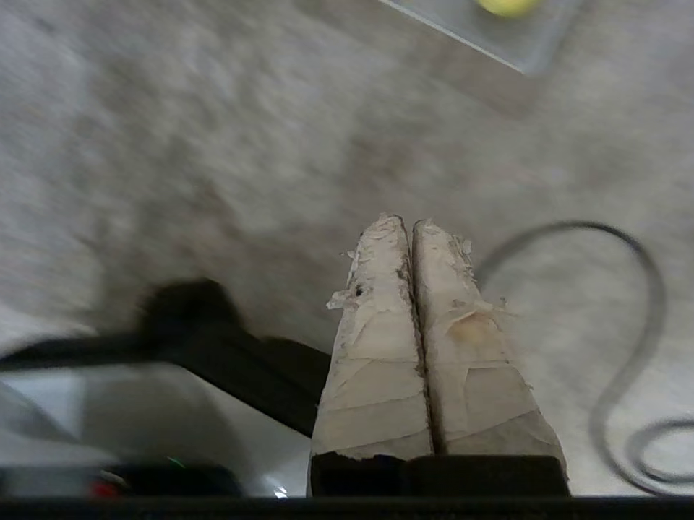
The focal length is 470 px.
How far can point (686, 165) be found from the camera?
1.523 feet

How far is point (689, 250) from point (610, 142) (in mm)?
151

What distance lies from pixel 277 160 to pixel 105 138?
22.6 centimetres

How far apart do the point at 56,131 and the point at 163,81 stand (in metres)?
0.168

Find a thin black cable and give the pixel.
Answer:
[653,325]

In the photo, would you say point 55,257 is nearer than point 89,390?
No

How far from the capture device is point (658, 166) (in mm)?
470

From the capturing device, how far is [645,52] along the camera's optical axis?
443 mm

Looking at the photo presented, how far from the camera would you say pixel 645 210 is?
1.592 ft

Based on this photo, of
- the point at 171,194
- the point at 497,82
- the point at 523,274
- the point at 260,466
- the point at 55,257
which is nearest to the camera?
the point at 260,466

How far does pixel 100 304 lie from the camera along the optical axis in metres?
0.666

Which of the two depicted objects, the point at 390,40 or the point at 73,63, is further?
the point at 73,63

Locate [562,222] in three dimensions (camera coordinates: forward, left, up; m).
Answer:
(0.505, -0.240, 0.041)

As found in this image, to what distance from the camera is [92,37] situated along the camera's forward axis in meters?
0.556

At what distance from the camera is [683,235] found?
485 millimetres

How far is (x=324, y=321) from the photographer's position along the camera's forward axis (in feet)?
1.976

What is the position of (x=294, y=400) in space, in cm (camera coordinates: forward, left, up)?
(38.6, 4.4, -11.7)

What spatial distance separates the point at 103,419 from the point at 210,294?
0.208m
